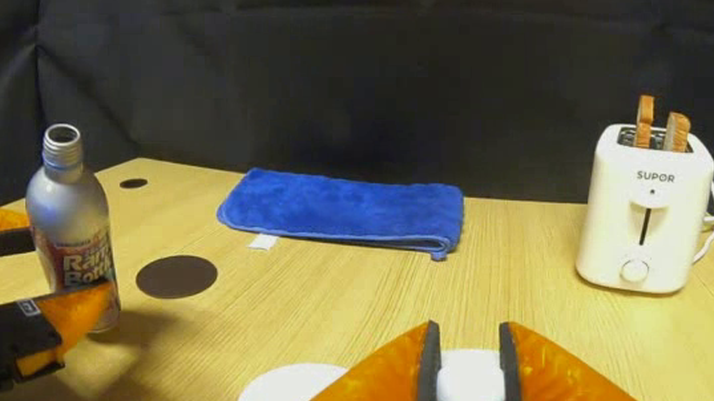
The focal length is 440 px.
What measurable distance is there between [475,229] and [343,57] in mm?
345

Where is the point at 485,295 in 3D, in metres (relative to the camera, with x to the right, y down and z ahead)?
(0.125, 0.112, 0.407)

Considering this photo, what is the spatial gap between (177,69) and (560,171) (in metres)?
0.720

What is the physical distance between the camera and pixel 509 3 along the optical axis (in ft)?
1.545

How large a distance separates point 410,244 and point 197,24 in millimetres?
569

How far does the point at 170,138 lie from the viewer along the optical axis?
0.845m

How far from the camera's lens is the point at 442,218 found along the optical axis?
1.803ft

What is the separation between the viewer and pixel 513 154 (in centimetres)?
58.5

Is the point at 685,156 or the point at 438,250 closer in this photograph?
the point at 685,156

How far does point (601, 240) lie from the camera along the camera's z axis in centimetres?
36.5

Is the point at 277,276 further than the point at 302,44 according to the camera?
No

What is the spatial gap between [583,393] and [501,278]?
35.5cm

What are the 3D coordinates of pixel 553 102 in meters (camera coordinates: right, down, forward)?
(0.266, -0.149, 0.519)

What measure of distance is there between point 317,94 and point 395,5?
0.206 meters

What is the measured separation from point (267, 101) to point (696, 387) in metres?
0.720

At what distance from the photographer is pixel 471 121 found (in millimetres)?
584

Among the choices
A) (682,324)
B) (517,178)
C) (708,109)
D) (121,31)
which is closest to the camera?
(682,324)

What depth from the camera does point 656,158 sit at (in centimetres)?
30.6

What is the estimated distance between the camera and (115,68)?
825 mm

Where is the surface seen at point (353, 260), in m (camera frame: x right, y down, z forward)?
(-0.007, 0.080, 0.496)

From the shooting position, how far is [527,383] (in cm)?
10.7

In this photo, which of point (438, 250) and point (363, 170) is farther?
point (363, 170)

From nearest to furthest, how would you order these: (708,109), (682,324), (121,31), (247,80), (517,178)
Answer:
(682,324) → (708,109) → (517,178) → (247,80) → (121,31)
